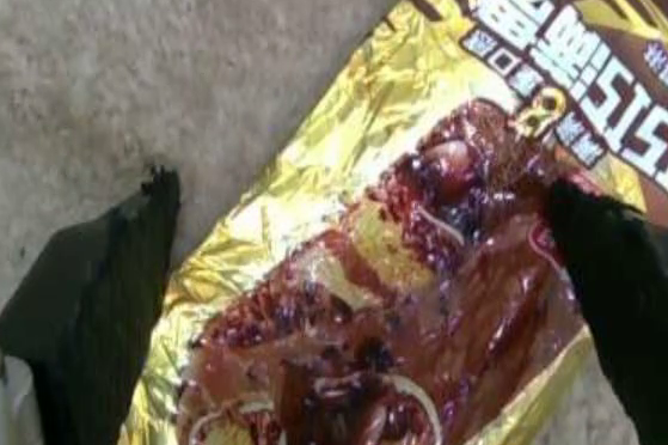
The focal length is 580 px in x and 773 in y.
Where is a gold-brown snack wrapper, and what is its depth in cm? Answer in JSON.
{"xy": [546, 53], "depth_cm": 16.0}
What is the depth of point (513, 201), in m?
0.15
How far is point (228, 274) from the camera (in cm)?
13.3
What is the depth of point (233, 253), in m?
0.13
